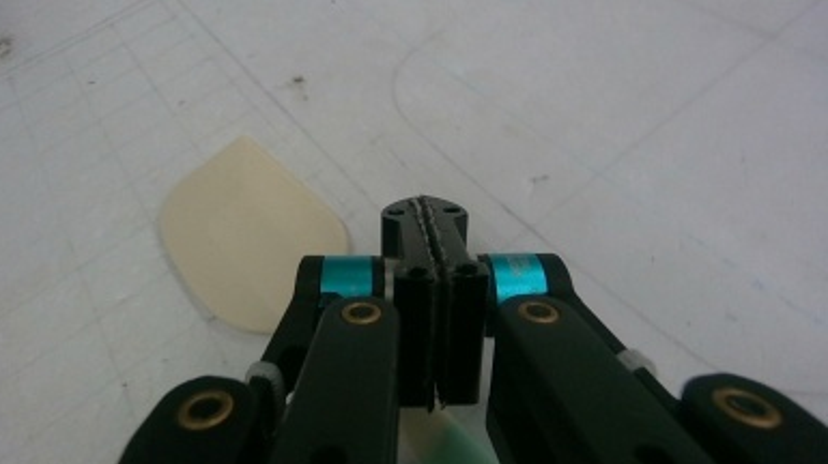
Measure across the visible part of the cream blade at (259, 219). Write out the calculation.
True size: about 4.1 cm
Endpoints: (192, 291), (297, 180)
Size in pixels = sqrt((297 - 192)^2 + (291 - 180)^2) = 153 px
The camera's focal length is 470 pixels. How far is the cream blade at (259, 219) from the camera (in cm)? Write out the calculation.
Depth = focal length * true size / size in pixels = 470 * 4.1 / 153 = 12.6 cm
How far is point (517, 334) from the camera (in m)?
0.060
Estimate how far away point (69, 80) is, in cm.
18.2
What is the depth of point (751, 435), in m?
0.048
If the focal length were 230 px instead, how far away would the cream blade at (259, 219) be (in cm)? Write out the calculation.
Depth = focal length * true size / size in pixels = 230 * 4.1 / 153 = 6.2 cm
